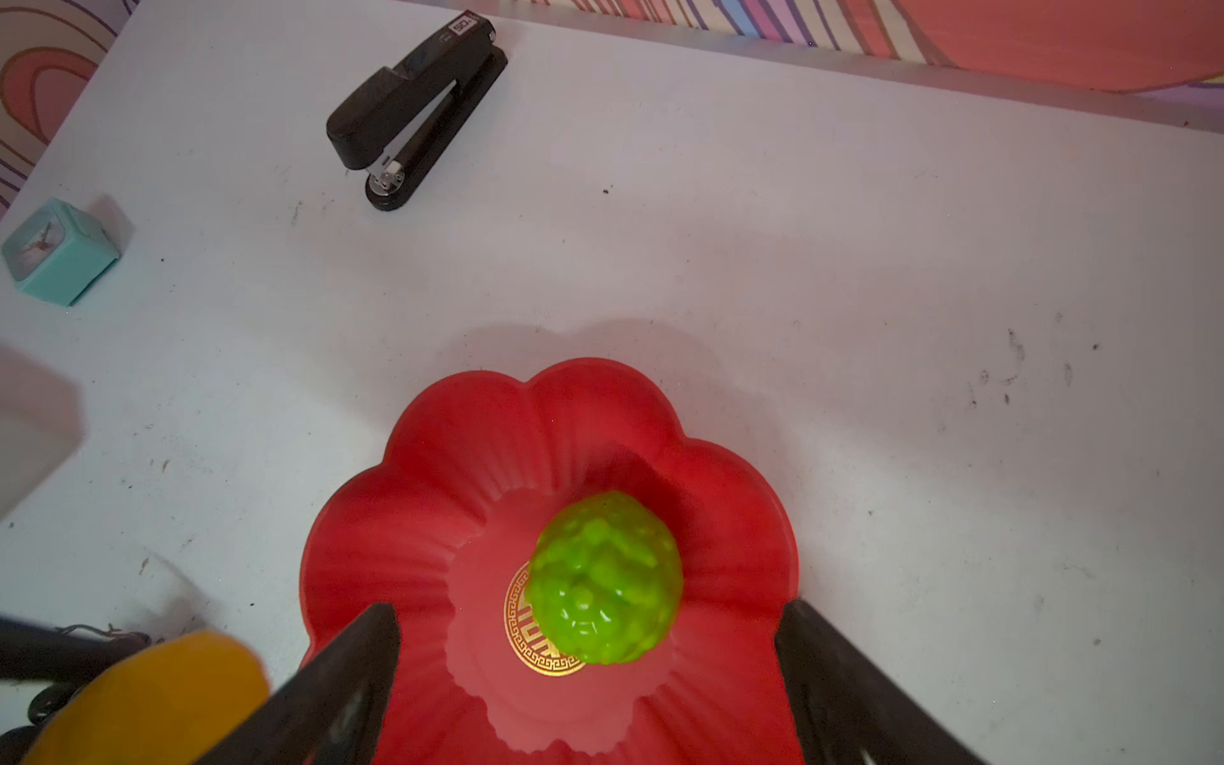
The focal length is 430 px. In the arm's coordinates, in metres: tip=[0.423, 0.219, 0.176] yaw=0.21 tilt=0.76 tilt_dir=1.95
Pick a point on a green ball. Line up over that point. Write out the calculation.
Green ball: pixel (605, 585)
Spot straight below the gripper: (618, 572)
Gap right in the image ≈ -0.005 m
Gap up in the image ≈ -0.004 m
Image right, in the arm's axes = (cos(yaw), sin(yaw)) = (cos(0.21), sin(0.21)) = (0.978, 0.208)
Image up, in the arm's axes = (-sin(yaw), cos(yaw)) = (-0.208, 0.978)
Move = gap right × image right + gap up × image up = -0.005 × (0.978, 0.208) + (-0.004) × (-0.208, 0.978) = (-0.004, -0.005) m
Target = tip + move = (0.423, 0.219) + (-0.004, -0.005) = (0.419, 0.214) m
Length of the move = √((-0.004)² + (-0.005)²) = 0.006 m
Lined up to begin with (within 0.02 m)? 0.006 < 0.02, so yes
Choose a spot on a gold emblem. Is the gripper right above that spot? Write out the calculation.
Gold emblem: pixel (524, 639)
Spot straight below the gripper: (618, 572)
Gap right in the image ≈ -0.060 m
Gap up in the image ≈ -0.041 m
Image right, in the arm's axes = (cos(yaw), sin(yaw)) = (cos(0.21), sin(0.21)) = (0.978, 0.208)
Image up, in the arm's axes = (-sin(yaw), cos(yaw)) = (-0.208, 0.978)
Move = gap right × image right + gap up × image up = -0.060 × (0.978, 0.208) + (-0.041) × (-0.208, 0.978) = (-0.050, -0.053) m
Target = tip + move = (0.423, 0.219) + (-0.050, -0.053) = (0.373, 0.166) m
Length of the move = √((-0.050)² + (-0.053)²) = 0.073 m
Lined up (within 0.02 m)? 0.073 ≥ 0.02, so no
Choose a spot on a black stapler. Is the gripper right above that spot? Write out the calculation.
Black stapler: pixel (393, 125)
Spot straight below the gripper: (618, 572)
Gap right in the image ≈ -0.149 m
Gap up in the image ≈ 0.264 m
Image right, in the arm's axes = (cos(yaw), sin(yaw)) = (cos(0.21), sin(0.21)) = (0.978, 0.208)
Image up, in the arm's axes = (-sin(yaw), cos(yaw)) = (-0.208, 0.978)
Move = gap right × image right + gap up × image up = -0.149 × (0.978, 0.208) + 0.264 × (-0.208, 0.978) = (-0.201, 0.227) m
Target = tip + move = (0.423, 0.219) + (-0.201, 0.227) = (0.222, 0.446) m
Length of the move = √((-0.201)² + 0.227²) = 0.303 m
Lined up (within 0.02 m)? 0.303 ≥ 0.02, so no
